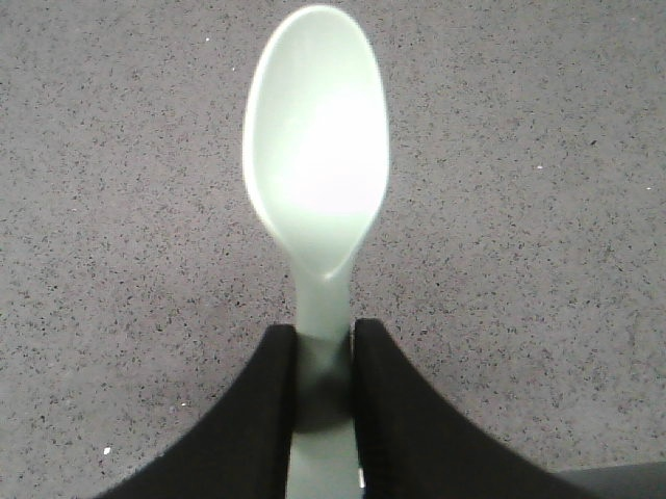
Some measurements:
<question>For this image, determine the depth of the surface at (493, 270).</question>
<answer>39.0 cm.</answer>
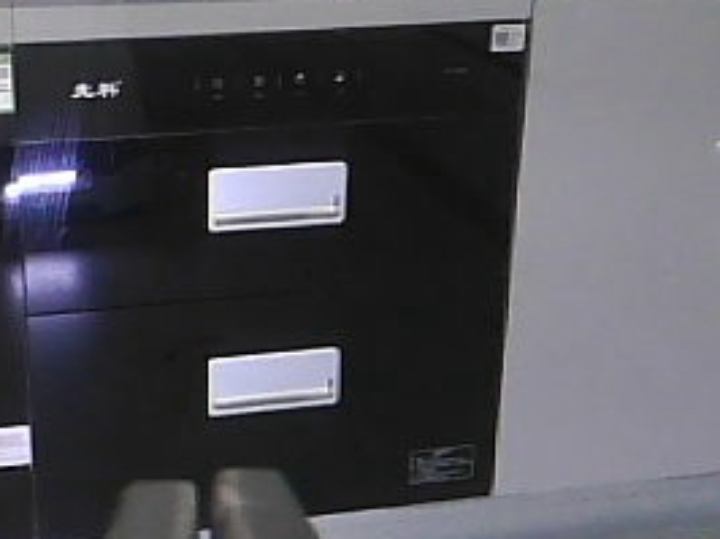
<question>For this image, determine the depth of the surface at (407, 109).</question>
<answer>152.2 cm.</answer>
